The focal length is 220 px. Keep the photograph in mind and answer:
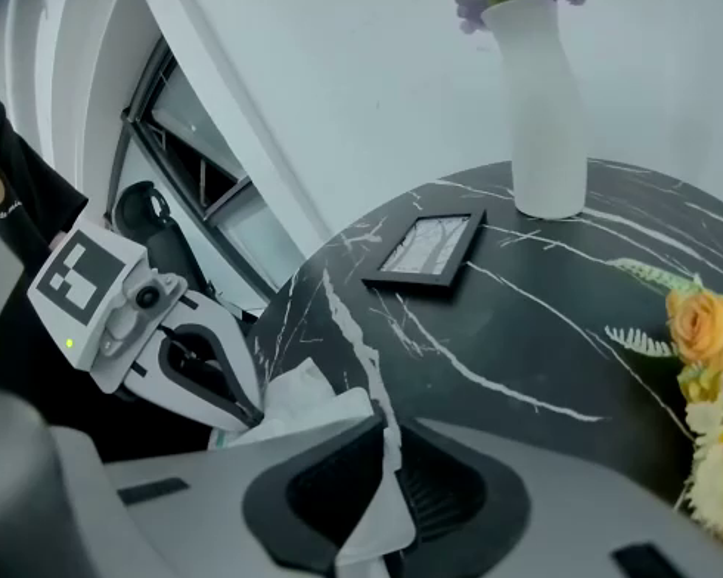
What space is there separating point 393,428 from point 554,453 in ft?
0.35

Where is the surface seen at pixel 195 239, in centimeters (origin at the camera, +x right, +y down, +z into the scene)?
(-130.9, -40.3, 158.1)

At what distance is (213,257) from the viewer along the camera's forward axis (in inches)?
66.16

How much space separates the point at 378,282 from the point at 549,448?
0.22 m

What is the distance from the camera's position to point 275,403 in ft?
0.48

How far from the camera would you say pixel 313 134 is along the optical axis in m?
0.52

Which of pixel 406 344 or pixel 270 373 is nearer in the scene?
pixel 406 344

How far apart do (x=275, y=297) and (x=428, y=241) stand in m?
0.28

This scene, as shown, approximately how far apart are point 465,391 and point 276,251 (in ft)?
4.66

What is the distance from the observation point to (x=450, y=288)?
0.19 metres

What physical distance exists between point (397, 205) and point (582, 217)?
322 mm

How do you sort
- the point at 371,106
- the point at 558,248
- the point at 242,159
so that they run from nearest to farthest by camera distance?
the point at 558,248
the point at 371,106
the point at 242,159

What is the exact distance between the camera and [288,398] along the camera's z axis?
0.494 ft

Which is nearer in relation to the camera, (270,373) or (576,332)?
(576,332)

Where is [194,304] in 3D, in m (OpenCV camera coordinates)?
(-0.136, 0.010, 0.163)

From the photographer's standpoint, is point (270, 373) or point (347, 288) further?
point (347, 288)

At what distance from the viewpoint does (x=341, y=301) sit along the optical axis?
0.916 ft

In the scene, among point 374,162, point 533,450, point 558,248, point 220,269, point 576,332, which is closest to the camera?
point 533,450

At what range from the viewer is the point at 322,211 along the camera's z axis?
0.68m

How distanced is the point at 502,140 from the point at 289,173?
0.55m

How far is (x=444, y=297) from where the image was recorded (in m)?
0.20

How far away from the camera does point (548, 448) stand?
0.08 metres

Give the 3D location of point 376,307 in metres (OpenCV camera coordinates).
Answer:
(0.016, 0.020, 0.238)
